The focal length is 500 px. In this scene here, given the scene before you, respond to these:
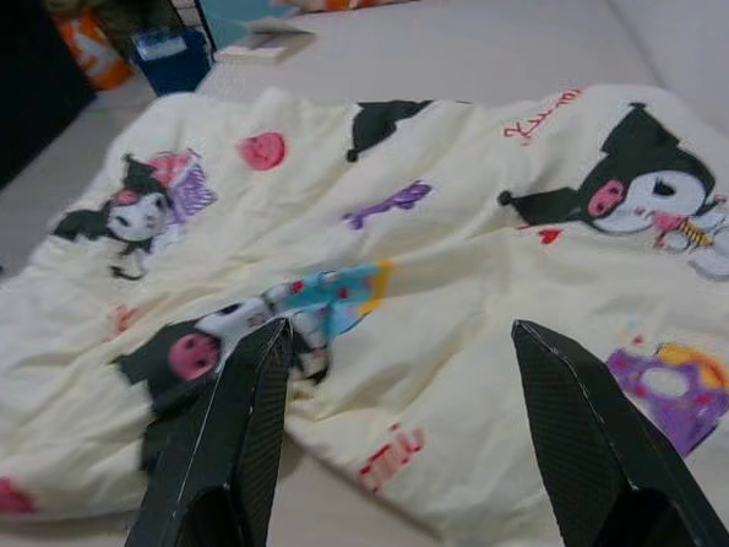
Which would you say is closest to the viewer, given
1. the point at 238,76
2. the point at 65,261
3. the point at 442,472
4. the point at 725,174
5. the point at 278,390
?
the point at 278,390

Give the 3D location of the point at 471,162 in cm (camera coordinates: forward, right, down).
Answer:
(60.0, 12.7, -13.2)

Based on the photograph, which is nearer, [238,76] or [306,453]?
[306,453]

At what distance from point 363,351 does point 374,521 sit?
0.14 m

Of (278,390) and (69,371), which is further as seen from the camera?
(69,371)

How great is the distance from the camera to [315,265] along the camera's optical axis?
0.51 meters

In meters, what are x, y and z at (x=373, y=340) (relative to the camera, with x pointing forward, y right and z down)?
(0.453, 0.008, 0.060)

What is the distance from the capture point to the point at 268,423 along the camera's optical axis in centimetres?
8.9

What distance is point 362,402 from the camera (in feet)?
1.44

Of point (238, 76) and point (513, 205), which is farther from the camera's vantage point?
point (238, 76)

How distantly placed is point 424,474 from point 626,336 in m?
0.20

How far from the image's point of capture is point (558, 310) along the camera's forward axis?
446 millimetres

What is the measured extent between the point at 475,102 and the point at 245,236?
398 millimetres

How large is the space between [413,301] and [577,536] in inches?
16.00

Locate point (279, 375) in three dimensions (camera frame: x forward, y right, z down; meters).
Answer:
(0.102, -0.017, 0.021)

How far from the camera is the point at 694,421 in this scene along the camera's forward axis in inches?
13.73

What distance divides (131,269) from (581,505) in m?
0.63

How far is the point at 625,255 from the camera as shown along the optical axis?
461 mm

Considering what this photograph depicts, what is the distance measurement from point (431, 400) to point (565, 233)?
0.22m

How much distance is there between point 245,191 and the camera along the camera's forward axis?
26.32 inches

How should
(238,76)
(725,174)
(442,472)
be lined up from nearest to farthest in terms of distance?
1. (442,472)
2. (725,174)
3. (238,76)

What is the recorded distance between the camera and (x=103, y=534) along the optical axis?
45.6cm

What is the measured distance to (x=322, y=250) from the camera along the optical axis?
1.740 ft
